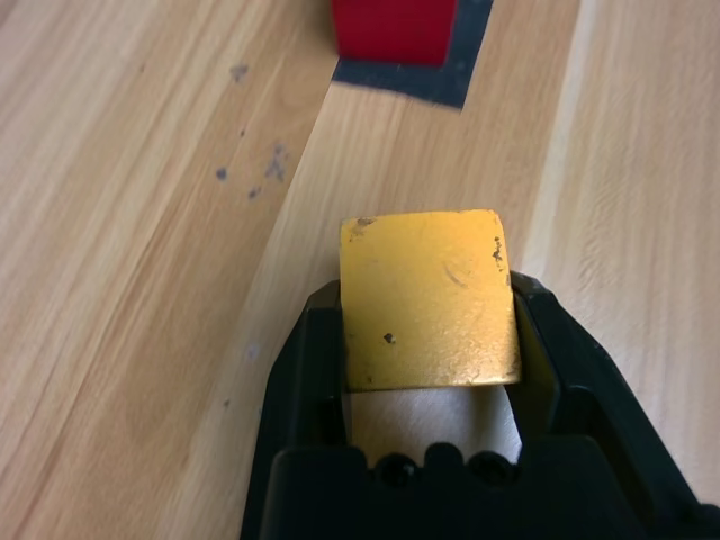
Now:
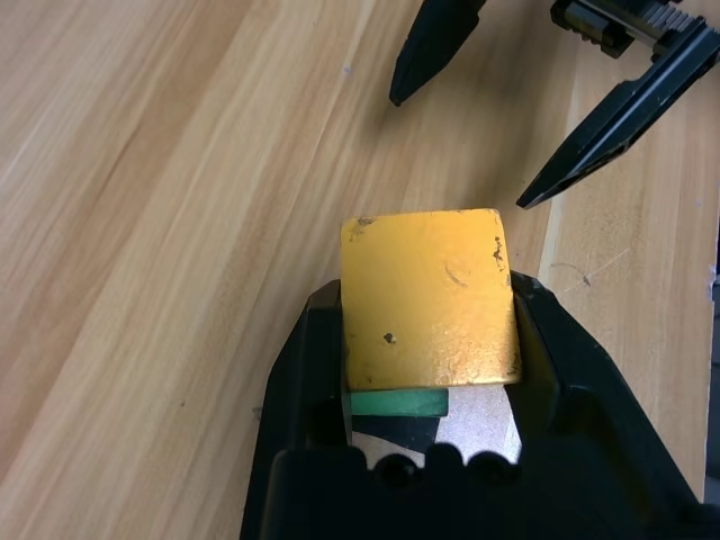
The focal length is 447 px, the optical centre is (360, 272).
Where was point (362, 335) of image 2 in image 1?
moved
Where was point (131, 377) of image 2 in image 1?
[101, 38]
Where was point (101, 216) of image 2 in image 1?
out of view
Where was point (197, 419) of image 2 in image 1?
[183, 79]
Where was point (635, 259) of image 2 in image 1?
out of view
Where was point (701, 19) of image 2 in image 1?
out of view
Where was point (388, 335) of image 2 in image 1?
moved
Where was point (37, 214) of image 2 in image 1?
out of view
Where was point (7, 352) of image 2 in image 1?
out of view
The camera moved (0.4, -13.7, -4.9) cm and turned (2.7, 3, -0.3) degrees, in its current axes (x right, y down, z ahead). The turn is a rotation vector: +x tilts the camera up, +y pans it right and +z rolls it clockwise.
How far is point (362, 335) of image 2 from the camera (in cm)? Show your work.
In image 1: it moved, so can't triangulate
Estimated depth ≈ 10.5 cm
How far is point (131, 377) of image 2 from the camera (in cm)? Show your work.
In image 1: (101, 38)
Lens distortion: small
With the camera's turn undone = (101, 38) rotated by (-2.7, -3, 0.3) degrees = (77, 56)
Disparity in y = 56 - 377 = -321 px
Pixels from centre = 56 - 272 = -216 px
Depth = (focal length × move down - pixels from centre × move ahead) / disparity = (447 × (-13.7) - (-216) × (-4.9)) / (-321) = (-6123.9 - 1058.4) / (-321) = -7182.3 / (-321) = 22.4 cm
